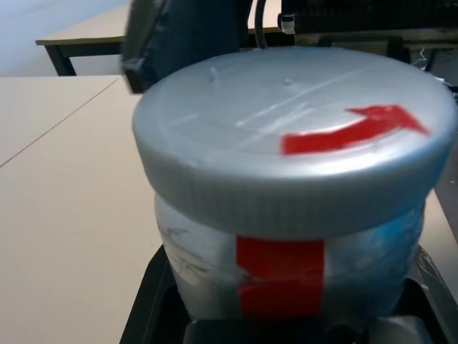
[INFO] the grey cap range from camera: 2.5 inches
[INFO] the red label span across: 0.6 inches
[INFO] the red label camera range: 2.4 inches
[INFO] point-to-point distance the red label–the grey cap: 1.4 inches
